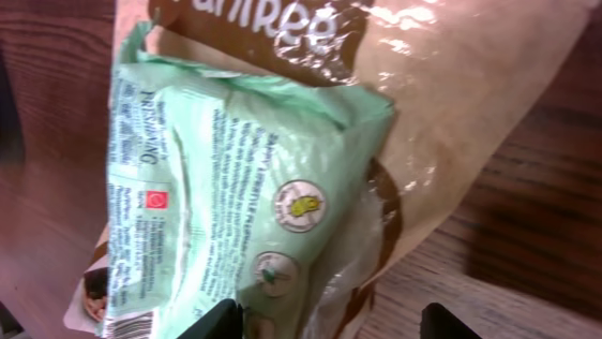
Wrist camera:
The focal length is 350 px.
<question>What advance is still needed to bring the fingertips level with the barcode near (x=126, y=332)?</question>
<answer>14 mm.</answer>
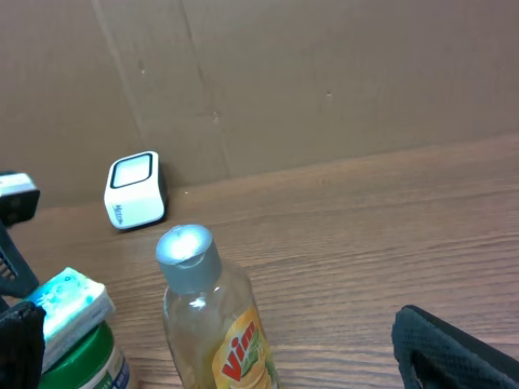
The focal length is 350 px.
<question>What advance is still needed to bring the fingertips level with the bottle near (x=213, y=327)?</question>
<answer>67 mm.</answer>
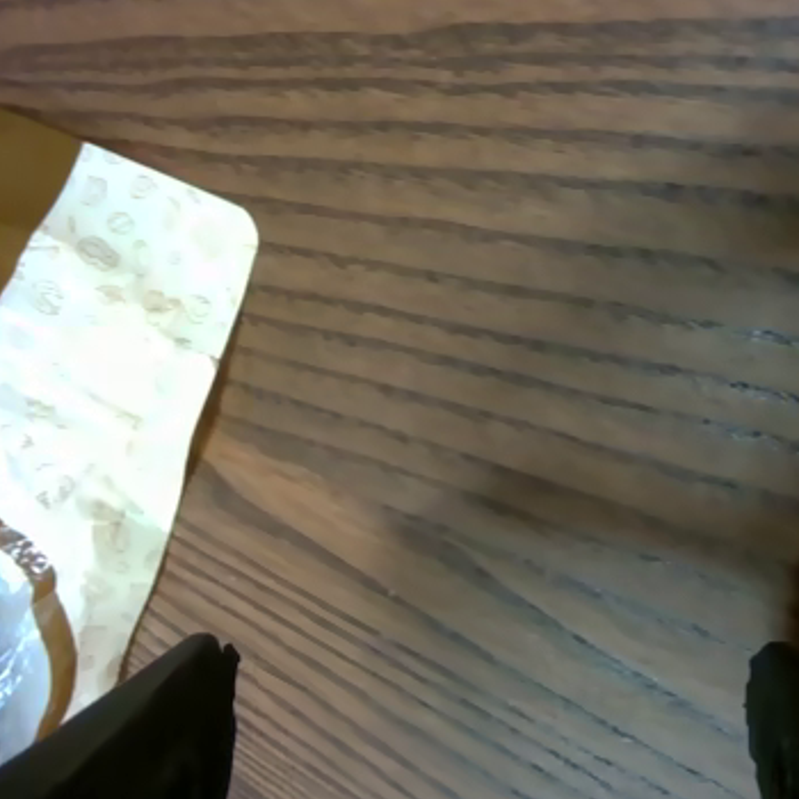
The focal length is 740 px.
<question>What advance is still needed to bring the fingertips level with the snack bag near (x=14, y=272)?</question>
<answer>65 mm.</answer>
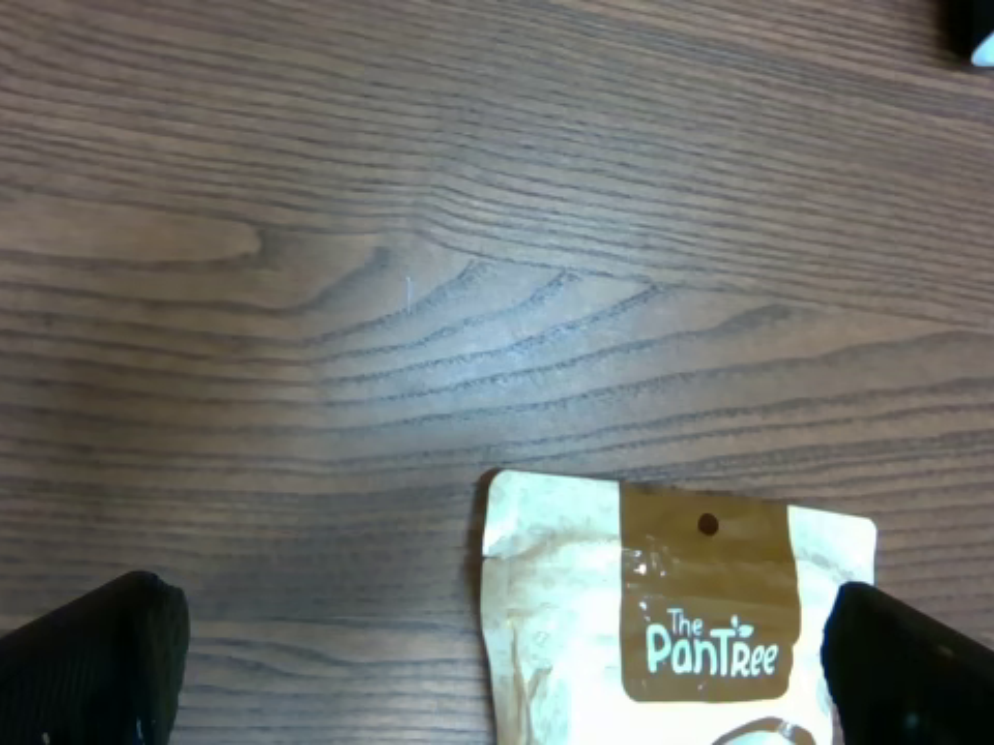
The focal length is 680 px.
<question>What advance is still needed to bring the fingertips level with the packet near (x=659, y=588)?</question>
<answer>91 mm.</answer>
